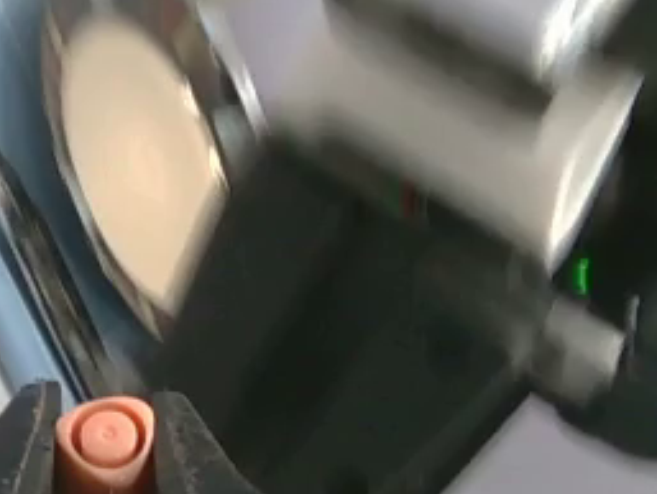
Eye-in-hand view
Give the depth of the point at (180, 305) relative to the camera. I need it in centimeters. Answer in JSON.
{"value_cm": 18.1}

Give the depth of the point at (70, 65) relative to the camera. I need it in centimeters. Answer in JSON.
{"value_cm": 46.5}

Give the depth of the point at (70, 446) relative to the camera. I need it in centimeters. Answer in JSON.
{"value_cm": 11.6}

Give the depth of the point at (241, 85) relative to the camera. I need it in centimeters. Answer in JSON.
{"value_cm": 70.2}

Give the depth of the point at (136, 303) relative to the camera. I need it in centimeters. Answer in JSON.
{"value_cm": 44.2}

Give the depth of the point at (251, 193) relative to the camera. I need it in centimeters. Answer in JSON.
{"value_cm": 17.6}

